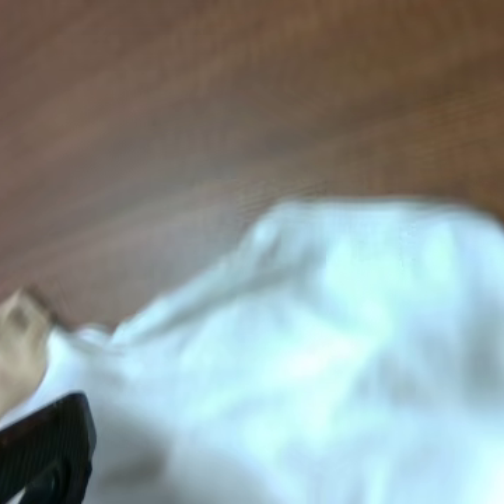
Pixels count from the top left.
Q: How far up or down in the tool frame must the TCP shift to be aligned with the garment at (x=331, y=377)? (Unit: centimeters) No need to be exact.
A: It's 6 cm down in the gripper's frame.
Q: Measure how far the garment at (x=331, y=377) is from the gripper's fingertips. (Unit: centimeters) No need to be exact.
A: About 11 cm straight-line.
